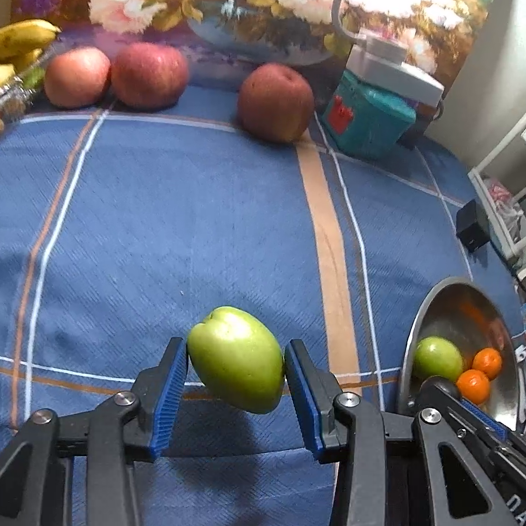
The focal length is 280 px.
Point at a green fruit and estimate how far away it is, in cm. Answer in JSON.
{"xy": [237, 358], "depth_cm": 10.7}
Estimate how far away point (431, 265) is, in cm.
24.6
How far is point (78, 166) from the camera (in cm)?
19.5
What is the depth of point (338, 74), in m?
0.271
